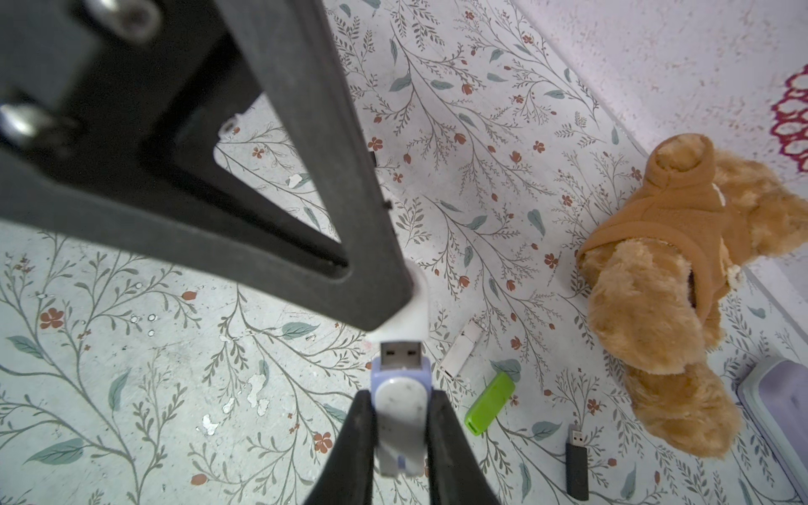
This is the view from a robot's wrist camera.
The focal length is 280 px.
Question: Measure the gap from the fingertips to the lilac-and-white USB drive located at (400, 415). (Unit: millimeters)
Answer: Close to 11 millimeters.

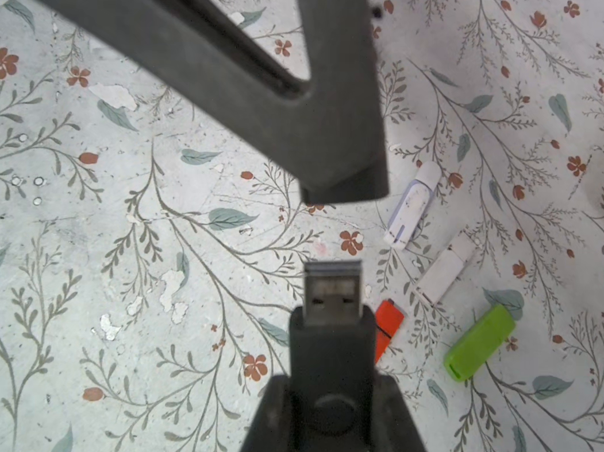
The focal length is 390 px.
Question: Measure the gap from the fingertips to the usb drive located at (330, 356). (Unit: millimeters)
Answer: Close to 15 millimeters.

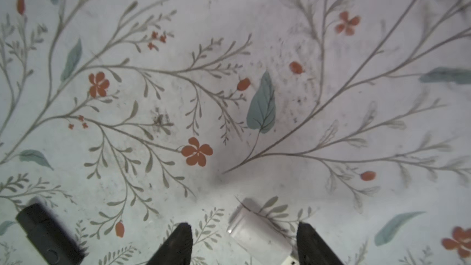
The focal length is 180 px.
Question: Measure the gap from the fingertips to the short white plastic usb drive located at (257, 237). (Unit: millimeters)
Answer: Close to 28 millimeters.

